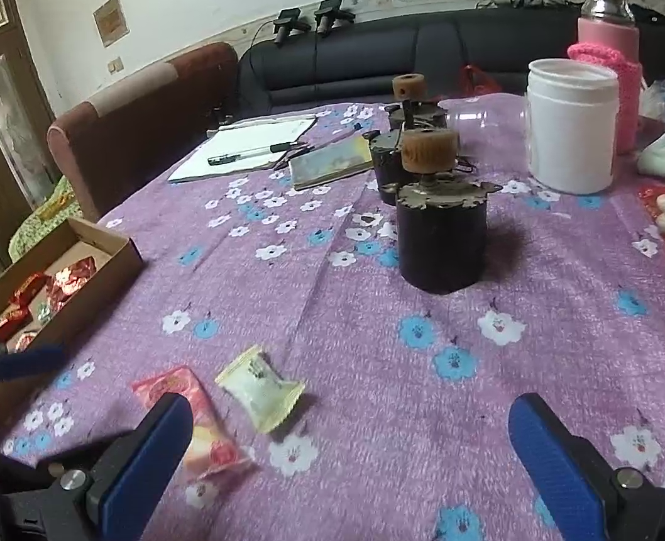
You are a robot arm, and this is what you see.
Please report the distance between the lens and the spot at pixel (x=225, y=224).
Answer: 15.2 inches.
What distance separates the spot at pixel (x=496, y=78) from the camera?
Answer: 42.8 inches.
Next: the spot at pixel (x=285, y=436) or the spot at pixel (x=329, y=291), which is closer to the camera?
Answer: The spot at pixel (x=285, y=436).
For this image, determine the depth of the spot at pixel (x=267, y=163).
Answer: 19.0 inches.
